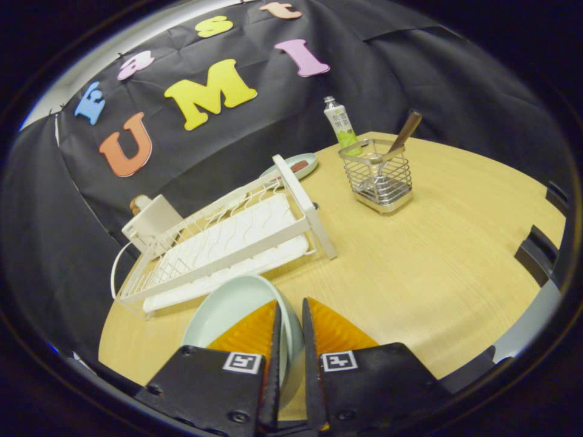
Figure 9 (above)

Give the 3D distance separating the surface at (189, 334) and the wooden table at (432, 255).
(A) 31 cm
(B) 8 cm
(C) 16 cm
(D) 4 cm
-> A
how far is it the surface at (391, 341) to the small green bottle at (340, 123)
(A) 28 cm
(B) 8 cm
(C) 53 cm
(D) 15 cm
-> C
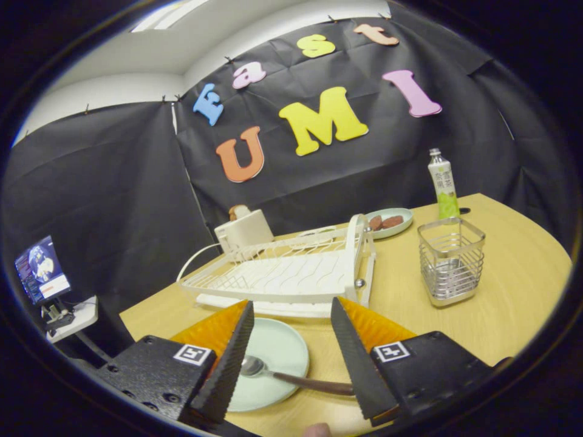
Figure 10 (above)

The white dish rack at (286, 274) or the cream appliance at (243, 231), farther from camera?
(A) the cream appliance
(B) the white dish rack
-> A
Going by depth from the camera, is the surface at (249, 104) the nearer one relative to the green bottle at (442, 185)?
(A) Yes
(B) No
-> B
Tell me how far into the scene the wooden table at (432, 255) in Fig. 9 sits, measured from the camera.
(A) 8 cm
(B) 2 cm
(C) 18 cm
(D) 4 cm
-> C
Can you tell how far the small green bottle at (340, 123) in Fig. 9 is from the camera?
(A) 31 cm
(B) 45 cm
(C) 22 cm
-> B
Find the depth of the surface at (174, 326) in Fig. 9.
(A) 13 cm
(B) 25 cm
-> B
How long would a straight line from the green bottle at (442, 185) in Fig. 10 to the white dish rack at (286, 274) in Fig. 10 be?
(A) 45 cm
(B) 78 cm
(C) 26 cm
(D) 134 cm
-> A
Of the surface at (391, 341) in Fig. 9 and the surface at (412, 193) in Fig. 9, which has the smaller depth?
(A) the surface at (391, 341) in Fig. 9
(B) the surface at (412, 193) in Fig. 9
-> A
